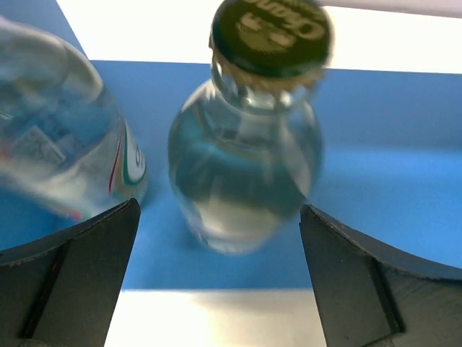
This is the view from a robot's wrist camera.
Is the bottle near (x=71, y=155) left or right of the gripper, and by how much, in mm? 60 mm to the left
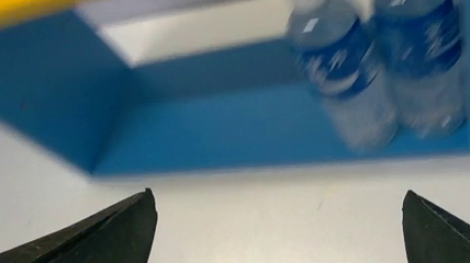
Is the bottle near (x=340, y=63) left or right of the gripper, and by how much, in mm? 41 mm to the right
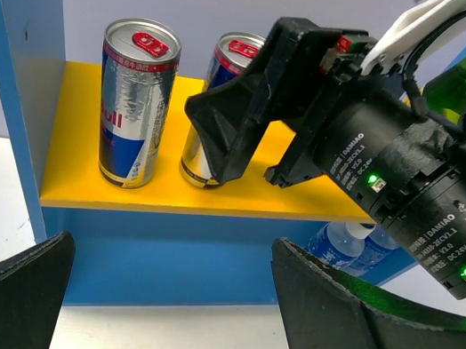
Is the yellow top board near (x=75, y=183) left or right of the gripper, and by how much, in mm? 95 mm to the left
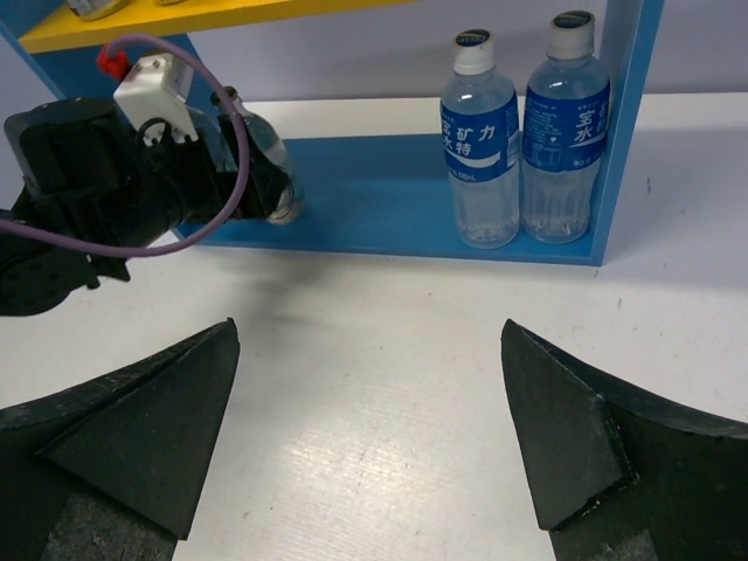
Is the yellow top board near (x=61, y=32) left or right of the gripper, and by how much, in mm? 267 mm to the left
